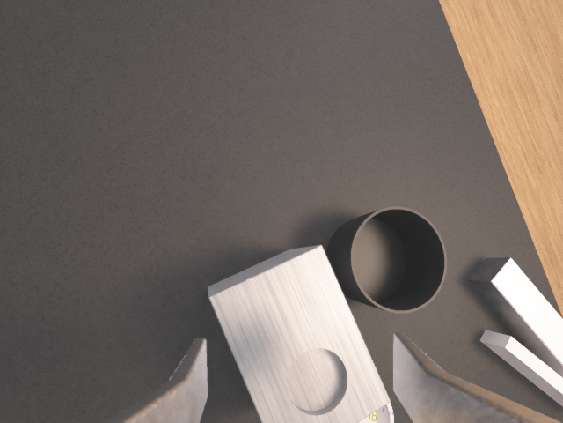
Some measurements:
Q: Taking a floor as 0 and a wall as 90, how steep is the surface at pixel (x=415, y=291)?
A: roughly 89 deg
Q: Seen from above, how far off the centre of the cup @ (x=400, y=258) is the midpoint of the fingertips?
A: roughly 9 cm
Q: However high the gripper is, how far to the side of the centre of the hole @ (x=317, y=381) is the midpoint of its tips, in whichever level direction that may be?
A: roughly 3 cm
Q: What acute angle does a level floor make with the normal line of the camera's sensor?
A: roughly 75 deg
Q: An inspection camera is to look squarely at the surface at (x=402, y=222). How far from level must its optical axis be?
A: roughly 1 deg
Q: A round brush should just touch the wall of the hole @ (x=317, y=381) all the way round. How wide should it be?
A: roughly 3 cm
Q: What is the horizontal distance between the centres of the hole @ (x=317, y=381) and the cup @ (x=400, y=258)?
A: roughly 9 cm
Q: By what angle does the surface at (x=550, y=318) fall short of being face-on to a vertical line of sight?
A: roughly 0 deg
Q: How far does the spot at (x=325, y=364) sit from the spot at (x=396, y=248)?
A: roughly 12 cm
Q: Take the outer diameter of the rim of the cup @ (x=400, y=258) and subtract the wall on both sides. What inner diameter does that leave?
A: roughly 6 cm
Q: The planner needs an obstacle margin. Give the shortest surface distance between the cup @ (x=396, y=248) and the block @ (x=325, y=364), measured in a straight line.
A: roughly 2 cm
